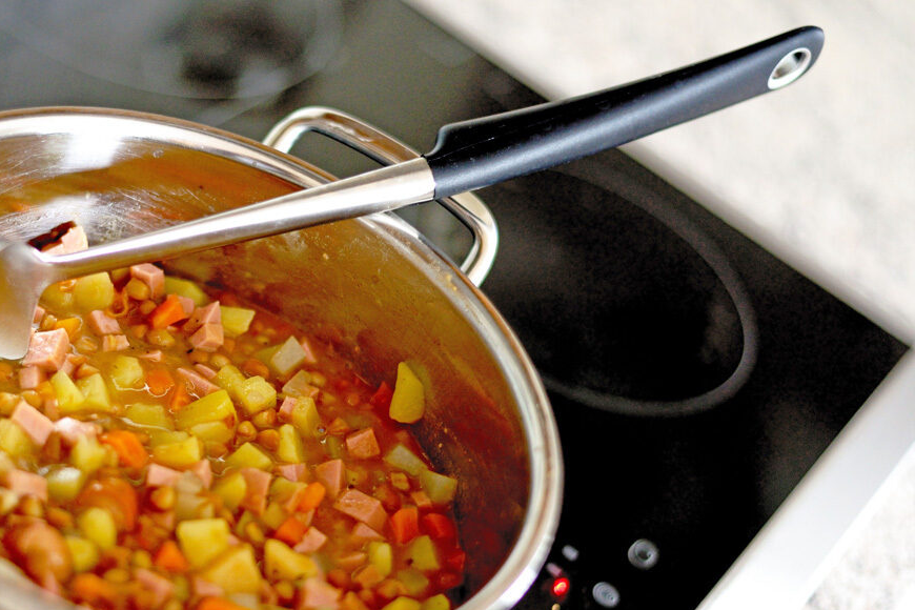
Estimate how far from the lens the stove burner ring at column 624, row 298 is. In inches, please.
Somewhere near 24.5 inches.

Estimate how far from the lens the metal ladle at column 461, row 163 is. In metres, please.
It's 0.482 metres away.

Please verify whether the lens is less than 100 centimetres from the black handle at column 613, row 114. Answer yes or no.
Yes.

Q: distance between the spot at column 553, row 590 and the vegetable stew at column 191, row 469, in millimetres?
Looks like 125 millimetres.

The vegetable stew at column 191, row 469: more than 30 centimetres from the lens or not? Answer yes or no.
Yes.

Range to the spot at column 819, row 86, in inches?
I'd say 28.1 inches.

